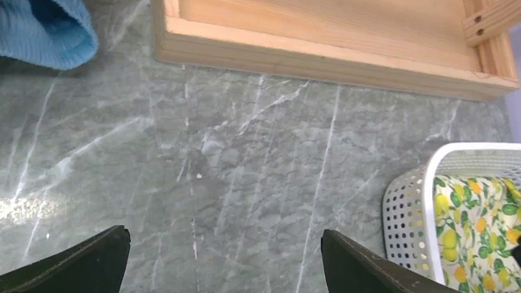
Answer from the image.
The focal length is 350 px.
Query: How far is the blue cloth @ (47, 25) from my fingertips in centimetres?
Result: 21.6
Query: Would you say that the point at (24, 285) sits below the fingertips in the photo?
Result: yes
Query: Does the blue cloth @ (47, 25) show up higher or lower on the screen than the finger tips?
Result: higher
